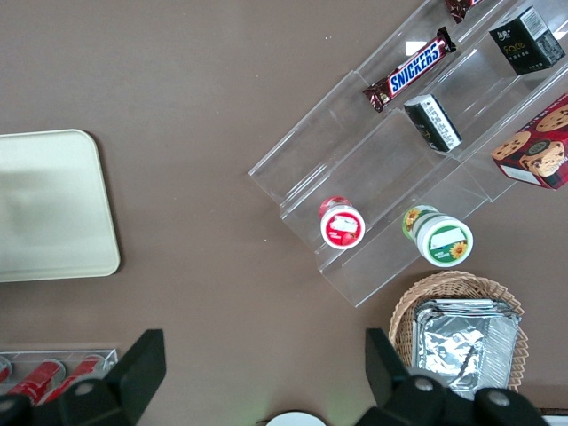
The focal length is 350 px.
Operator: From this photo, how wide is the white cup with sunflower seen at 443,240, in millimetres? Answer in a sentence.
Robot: The white cup with sunflower seen at 443,240 is approximately 49 millimetres in width.
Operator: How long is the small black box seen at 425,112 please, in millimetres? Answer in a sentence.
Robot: The overall length of the small black box seen at 425,112 works out to 77 millimetres.
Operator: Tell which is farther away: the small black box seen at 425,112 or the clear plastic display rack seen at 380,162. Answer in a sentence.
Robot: Between the small black box seen at 425,112 and the clear plastic display rack seen at 380,162, the object deeper in the scene is the clear plastic display rack.
